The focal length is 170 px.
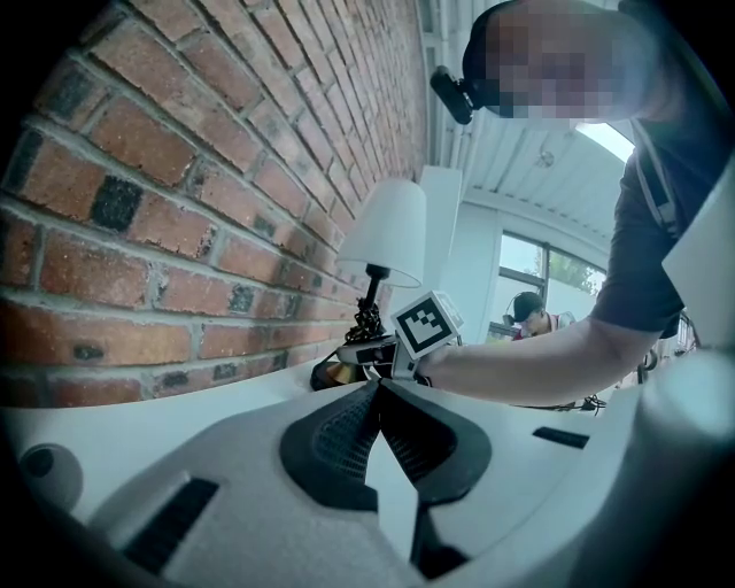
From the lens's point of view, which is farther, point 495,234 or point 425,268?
point 495,234

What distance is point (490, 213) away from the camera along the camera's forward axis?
2061 mm

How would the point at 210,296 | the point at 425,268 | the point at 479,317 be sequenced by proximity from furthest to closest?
the point at 479,317 > the point at 425,268 > the point at 210,296

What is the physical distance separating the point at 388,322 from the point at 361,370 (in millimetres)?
630

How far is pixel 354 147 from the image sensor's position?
13.70 inches

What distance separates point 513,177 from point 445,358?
269.6 centimetres

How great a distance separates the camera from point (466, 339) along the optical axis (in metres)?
1.95

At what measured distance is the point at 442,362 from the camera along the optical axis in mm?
214

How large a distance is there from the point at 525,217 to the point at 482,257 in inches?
38.04

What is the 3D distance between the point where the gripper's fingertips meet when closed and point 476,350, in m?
0.16

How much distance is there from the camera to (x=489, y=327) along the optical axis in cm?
212.6

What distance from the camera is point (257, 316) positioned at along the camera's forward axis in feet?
0.79

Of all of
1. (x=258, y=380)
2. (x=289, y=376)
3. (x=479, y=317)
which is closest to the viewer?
(x=258, y=380)

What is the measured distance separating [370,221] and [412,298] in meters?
0.68

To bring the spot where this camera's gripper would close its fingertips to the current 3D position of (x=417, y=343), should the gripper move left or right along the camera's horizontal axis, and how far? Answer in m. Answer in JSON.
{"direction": "right", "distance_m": 0.047}

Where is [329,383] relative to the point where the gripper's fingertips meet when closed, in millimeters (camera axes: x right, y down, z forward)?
(-77, 83, 143)

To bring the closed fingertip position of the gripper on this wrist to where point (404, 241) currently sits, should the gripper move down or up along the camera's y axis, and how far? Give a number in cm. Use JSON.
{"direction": "up", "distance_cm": 13.5}

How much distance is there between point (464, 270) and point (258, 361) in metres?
2.29

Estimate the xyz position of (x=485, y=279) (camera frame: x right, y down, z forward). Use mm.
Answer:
(1436, -213, 1992)

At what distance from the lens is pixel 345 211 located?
0.41 meters

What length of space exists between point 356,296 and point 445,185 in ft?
3.01

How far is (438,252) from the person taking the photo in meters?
0.89

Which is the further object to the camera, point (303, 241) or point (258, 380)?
point (303, 241)

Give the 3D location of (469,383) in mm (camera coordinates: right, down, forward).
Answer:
(126, 114, 197)

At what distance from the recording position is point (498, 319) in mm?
2122

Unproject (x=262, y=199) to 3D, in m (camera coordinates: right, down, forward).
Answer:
(-0.150, -0.133, 0.196)

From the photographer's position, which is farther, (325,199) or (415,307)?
(325,199)
